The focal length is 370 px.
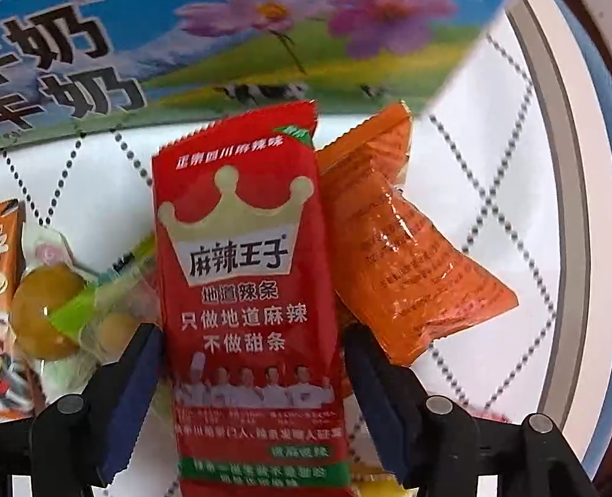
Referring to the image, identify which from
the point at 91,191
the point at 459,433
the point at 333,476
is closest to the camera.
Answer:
the point at 459,433

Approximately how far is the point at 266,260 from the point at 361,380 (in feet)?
0.135

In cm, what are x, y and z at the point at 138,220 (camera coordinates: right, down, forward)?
(-6.4, -1.0, 13.1)

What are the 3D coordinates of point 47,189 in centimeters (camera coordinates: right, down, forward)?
(-11.0, -2.5, 12.9)

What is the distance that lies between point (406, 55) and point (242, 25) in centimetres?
4.9

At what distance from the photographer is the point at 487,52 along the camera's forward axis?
0.137m

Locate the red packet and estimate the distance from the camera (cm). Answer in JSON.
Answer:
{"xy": [249, 308], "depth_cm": 9.8}

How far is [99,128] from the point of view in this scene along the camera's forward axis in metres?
0.129

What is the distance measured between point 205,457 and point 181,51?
119 millimetres

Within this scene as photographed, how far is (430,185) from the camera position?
5.46 inches

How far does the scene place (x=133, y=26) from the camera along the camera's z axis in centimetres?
7.2

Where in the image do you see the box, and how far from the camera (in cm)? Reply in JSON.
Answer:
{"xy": [148, 4], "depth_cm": 6.5}

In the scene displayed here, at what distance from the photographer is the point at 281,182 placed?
9.6 cm

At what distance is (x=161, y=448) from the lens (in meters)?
0.130

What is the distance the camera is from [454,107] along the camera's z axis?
0.138 metres

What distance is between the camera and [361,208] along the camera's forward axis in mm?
109

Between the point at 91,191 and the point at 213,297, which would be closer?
the point at 213,297

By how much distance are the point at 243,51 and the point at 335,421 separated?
0.104 m

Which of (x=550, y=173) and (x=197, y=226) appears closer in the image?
(x=197, y=226)
